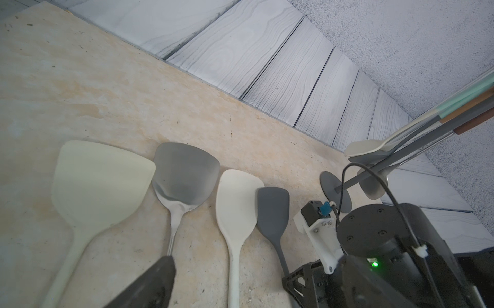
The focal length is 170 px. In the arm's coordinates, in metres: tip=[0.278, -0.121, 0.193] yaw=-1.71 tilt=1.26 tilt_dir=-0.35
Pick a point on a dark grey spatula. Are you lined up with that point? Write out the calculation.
Dark grey spatula: pixel (273, 197)
Where the gripper would land if it went straight down: (173, 296)
Gap right in the image ≈ 0.136 m
Gap up in the image ≈ 0.152 m
Image right, in the arm's axes = (cos(yaw), sin(yaw)) = (cos(-1.71), sin(-1.71)) = (-0.139, -0.990)
Image up, in the arm's axes = (-sin(yaw), cos(yaw)) = (0.990, -0.139)
Move = gap right · image right + gap up · image up = 0.136 · (-0.139, -0.990) + 0.152 · (0.990, -0.139) = (0.132, -0.156) m
New position = tip + move = (0.278, -0.121) + (0.132, -0.156) = (0.410, -0.277) m
Length of the move = √(0.132² + (-0.156)²) = 0.204 m
Lined up (within 0.02 m)? 0.204 ≥ 0.02, so no
